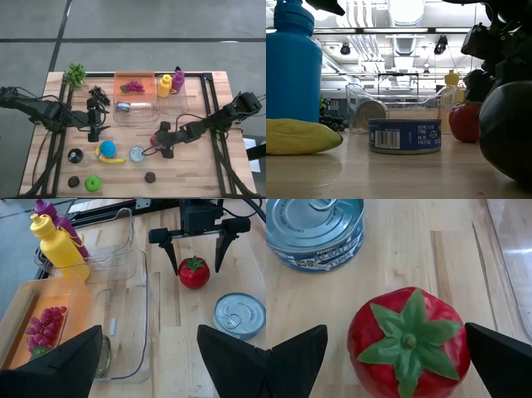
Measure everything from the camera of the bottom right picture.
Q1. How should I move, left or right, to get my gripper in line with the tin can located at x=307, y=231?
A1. left

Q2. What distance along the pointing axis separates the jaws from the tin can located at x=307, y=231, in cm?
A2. About 5 cm.

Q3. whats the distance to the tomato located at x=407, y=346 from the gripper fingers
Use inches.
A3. 1 in away.

